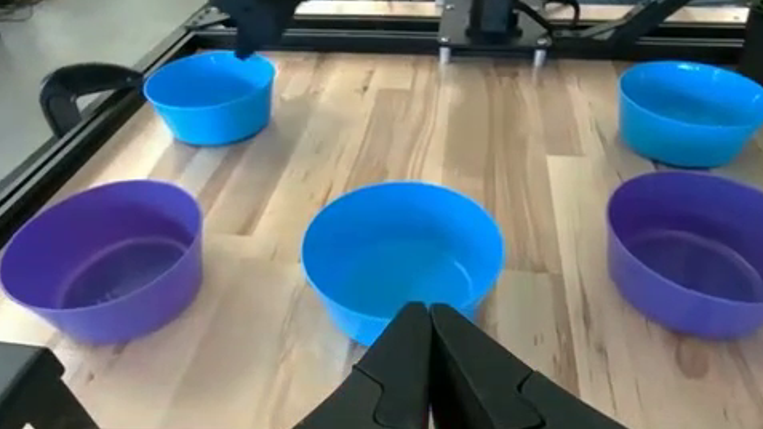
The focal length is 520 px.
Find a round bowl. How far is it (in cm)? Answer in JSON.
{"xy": [208, 92], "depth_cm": 52.3}
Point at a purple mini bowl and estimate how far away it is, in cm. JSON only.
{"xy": [715, 252], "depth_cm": 35.7}
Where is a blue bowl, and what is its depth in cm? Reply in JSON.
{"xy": [695, 109], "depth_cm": 48.0}
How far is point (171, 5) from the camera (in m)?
3.580
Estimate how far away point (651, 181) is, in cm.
35.4
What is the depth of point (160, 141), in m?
0.497
